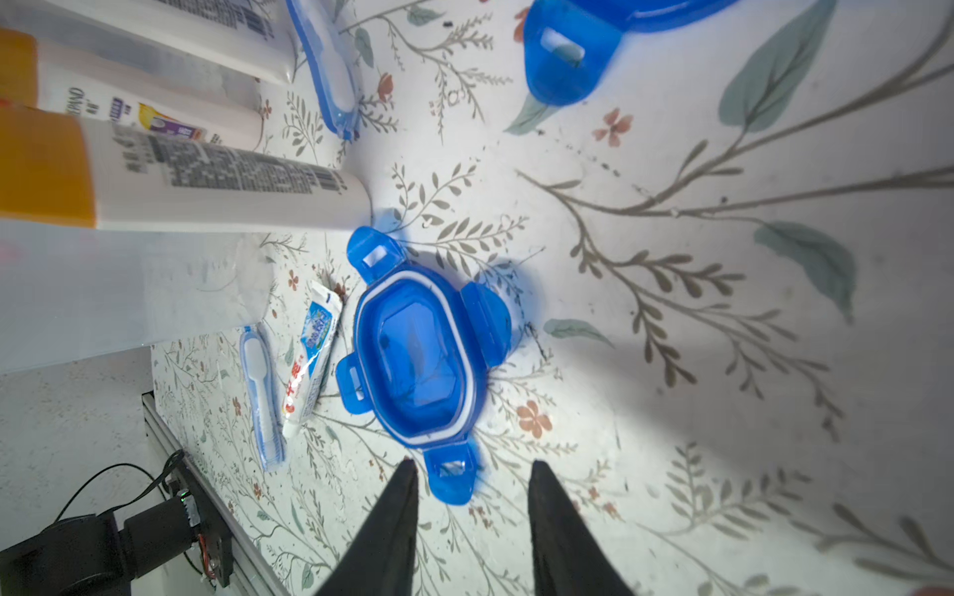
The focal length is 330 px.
**Question:** gripper to the blue lid at pixel (432,334): go left or go right? Use a full sentence.
**Answer:** Relative to the end effector, the blue lid at pixel (432,334) falls on the left.

**Question:** How much approach distance remains between the fingertips and the blue lid at pixel (432,334)? Use a full sentence.
**Answer:** In the gripper's forward direction, the gap from the tips to the blue lid at pixel (432,334) measures 0.073 m.

